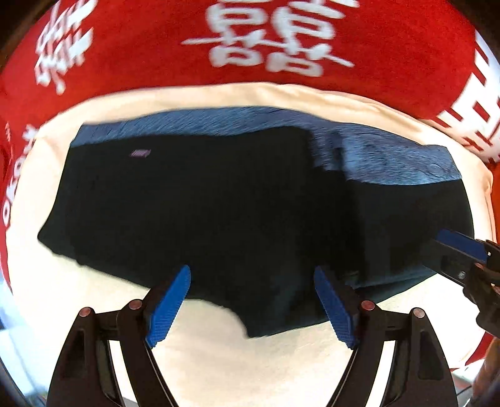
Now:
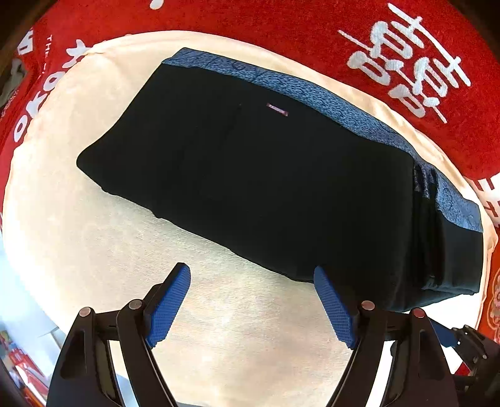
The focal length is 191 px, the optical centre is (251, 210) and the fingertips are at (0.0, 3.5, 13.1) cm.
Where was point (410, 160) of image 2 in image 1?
[298, 134]
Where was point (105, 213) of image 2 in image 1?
[62, 270]
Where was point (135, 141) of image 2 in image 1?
[64, 215]
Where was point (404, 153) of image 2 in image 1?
[286, 129]
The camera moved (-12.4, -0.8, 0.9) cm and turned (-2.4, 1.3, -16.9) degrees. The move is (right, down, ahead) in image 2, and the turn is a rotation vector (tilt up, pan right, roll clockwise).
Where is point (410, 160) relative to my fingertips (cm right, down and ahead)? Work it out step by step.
Match in image 1: (298, 134)
Lens distortion: too large to triangulate
Estimated depth ≈ 16.4 cm
Right of the camera ≈ 19.0 cm
Down from the camera ≈ -6.0 cm
From the fingertips = (right, down, depth) - fingertips = (19.0, -6.0, 16.4) - (0.0, 3.5, 13.1) = (19.0, -9.5, 3.3) cm
If I closed now, would that point be between the fingertips? no
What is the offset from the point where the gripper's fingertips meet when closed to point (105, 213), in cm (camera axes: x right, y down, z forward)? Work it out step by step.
Match in image 1: (62, 270)
Lens distortion: too large to triangulate
Estimated depth ≈ 16.0 cm
Right of the camera ≈ -15.5 cm
Down from the camera ≈ 0.3 cm
From the fingertips = (right, down, depth) - fingertips = (-15.5, 0.3, 16.0) - (0.0, 3.5, 13.1) = (-15.5, -3.2, 2.9) cm
If I closed now, would that point be between the fingertips? no
